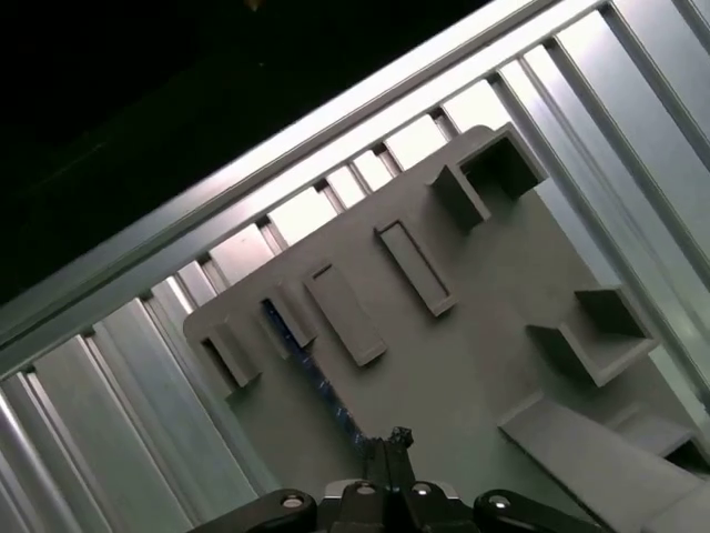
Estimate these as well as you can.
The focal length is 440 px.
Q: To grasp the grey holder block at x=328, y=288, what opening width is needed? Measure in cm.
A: 1.9 centimetres
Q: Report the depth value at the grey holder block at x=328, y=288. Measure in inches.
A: 9.2 inches
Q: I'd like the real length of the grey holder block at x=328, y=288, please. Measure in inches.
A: 2.2 inches
